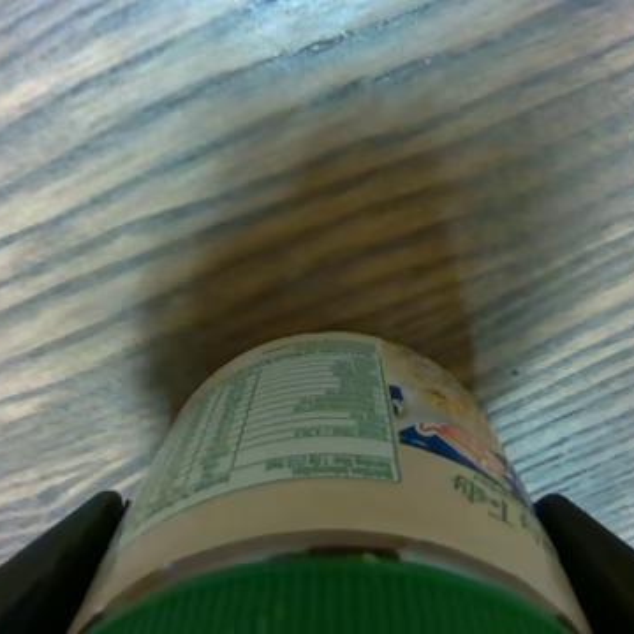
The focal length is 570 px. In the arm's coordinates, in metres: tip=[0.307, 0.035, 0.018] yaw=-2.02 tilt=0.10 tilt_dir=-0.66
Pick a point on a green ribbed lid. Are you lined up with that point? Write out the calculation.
Green ribbed lid: at (330, 596)
Where the gripper would land: (339, 438)
Offset right in the image ≈ -0.002 m
Offset up in the image ≈ 0.020 m (as if seen from straight overhead; perspective puts the point's pixel below the landing spot)
Image right, in the arm's axes = (cos(yaw), sin(yaw)) = (cos(-2.02), sin(-2.02)) = (-0.434, -0.901)
Image up, in the arm's axes = (-sin(yaw), cos(yaw)) = (0.901, -0.434)
Move = offset right × image right + offset up × image up = -0.002 × (-0.434, -0.901) + 0.020 × (0.901, -0.434) = (0.019, -0.007) m
New position = tip + move = (0.307, 0.035) + (0.019, -0.007) = (0.326, 0.028) m
Distance to move = √(0.019² + (-0.007)²) = 0.02025 m
Lined up (within 0.02 m)? 0.02025 ≥ 0.02, so no
